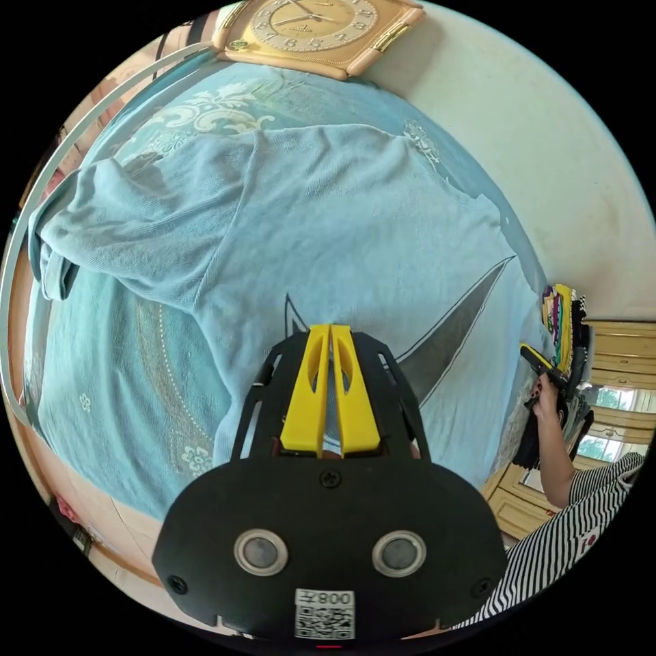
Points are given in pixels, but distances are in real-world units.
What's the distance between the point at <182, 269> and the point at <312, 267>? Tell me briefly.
roughly 14.7 cm
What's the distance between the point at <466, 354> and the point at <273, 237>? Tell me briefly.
roughly 40.1 cm
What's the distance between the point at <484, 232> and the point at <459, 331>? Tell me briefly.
roughly 27.9 cm
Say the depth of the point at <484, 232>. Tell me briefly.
34.6 cm or so.
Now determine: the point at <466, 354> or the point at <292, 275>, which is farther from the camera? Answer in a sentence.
I think the point at <466, 354>.
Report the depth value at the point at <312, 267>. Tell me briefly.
Maybe 21.6 cm.
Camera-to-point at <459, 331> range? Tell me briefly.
Depth: 32.7 cm.
